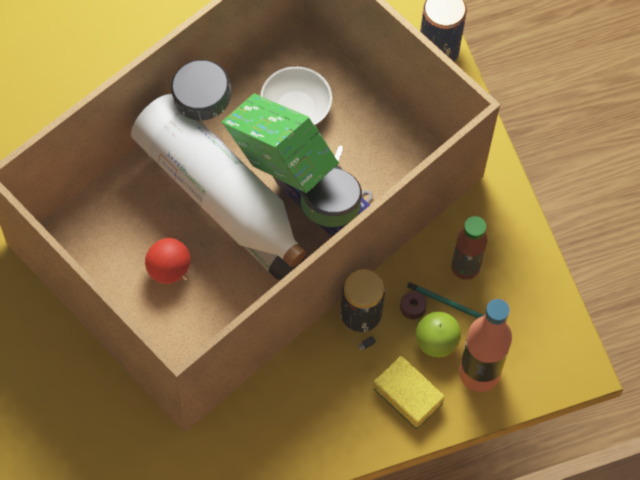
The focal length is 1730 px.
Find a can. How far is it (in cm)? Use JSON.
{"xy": [333, 199], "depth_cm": 243.3}
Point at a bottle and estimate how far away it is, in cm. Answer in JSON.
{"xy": [486, 348], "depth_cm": 234.3}
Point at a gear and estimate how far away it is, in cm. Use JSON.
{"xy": [415, 300], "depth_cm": 252.1}
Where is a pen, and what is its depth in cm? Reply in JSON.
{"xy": [445, 300], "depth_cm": 252.8}
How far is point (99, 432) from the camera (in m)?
2.439
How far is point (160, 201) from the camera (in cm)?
259.3
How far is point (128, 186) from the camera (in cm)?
260.3
